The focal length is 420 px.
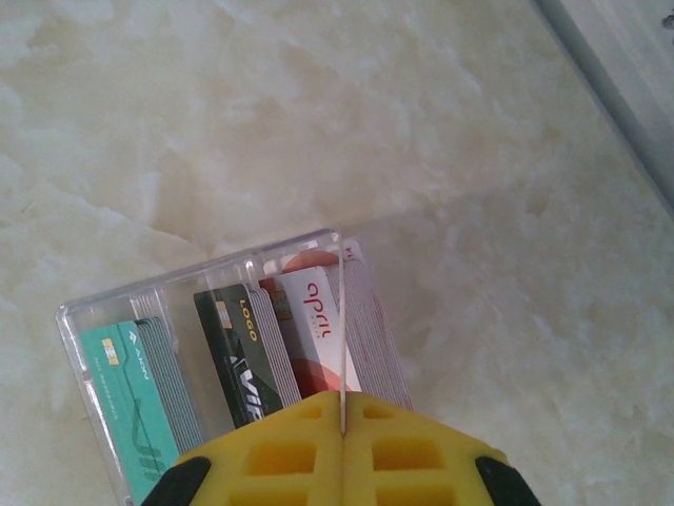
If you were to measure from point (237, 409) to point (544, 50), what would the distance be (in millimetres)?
279

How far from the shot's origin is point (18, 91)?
18.1 centimetres

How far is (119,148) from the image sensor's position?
192 millimetres

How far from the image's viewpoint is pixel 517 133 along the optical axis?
25.5 cm

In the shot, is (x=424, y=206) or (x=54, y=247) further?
(x=424, y=206)

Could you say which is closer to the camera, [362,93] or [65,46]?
[65,46]

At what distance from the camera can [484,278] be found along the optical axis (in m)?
0.244

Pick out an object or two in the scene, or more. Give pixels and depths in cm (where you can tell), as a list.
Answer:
- thin credit card (343,327)
- metal frame rail (621,63): 27.1 cm
- clear box (200,283)

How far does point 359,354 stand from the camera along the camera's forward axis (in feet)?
0.461

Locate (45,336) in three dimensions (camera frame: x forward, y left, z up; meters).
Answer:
(0.181, 0.128, -0.035)

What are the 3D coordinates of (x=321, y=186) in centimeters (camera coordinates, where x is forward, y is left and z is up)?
(21.8, 0.8, 3.8)

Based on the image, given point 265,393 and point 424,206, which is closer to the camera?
point 265,393

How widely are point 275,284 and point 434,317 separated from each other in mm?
116

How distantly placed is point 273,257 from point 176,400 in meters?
0.084

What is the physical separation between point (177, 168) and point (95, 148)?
0.120 feet

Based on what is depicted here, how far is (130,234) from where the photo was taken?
0.629ft

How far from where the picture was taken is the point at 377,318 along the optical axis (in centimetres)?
14.4

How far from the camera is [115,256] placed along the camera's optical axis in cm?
19.0
